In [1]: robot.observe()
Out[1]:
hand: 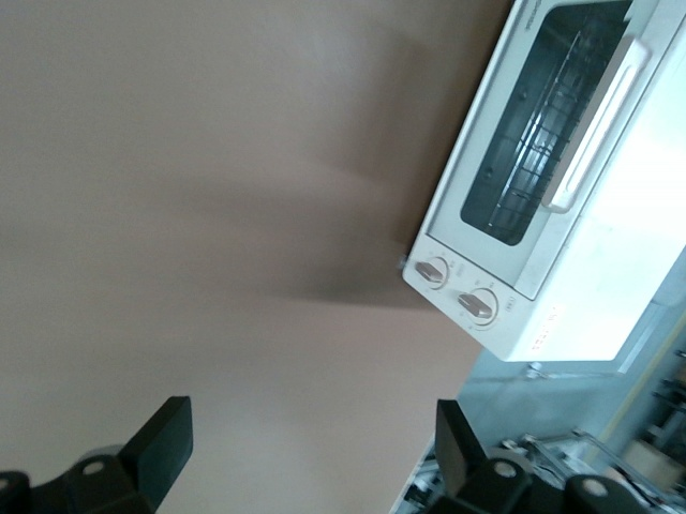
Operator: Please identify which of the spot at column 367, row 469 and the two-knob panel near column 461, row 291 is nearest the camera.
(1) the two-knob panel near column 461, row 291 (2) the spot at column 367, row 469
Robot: 1
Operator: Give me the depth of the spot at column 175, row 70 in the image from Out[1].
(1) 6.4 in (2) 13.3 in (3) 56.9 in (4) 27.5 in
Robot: 2
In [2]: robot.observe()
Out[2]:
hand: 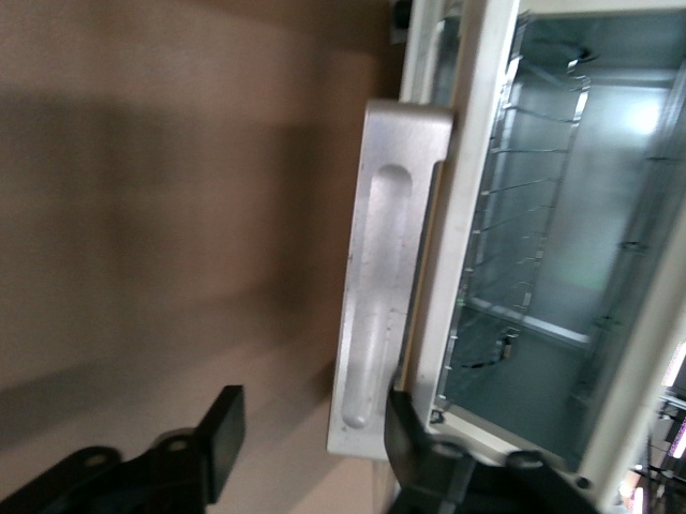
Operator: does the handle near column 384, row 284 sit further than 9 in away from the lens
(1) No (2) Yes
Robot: 1
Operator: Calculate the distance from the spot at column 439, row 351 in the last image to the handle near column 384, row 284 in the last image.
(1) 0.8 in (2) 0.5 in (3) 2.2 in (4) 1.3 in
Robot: 4
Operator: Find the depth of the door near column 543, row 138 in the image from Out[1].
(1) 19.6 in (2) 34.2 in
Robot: 1
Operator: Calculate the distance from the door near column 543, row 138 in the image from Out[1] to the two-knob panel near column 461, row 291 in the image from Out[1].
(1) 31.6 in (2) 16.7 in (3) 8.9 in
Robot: 3
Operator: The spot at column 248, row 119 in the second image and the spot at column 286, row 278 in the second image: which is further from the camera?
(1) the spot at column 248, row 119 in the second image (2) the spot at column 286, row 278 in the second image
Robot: 2
